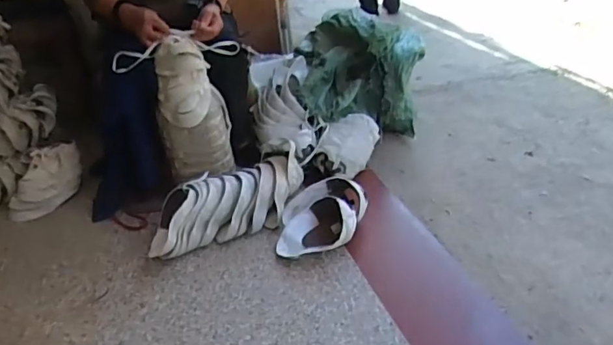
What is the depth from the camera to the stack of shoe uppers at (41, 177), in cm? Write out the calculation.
Edges: (63, 142), (29, 220)
Physical size parallel to the image plane: about 25.0 cm
Size in pixels = sqrt((63 - 29)^2 + (220 - 142)^2) = 85 px
Focal length: about 510 px
Depth = focal length * physical size / size in pixels = 510 * 25.0 / 85 = 150.0 cm
